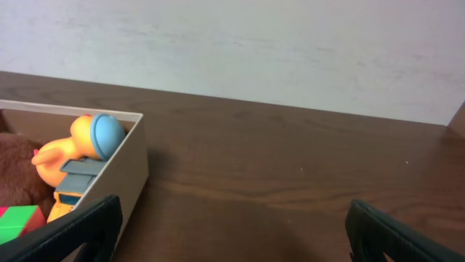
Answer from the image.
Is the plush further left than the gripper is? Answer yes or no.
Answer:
yes
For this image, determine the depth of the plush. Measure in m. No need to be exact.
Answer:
0.23 m
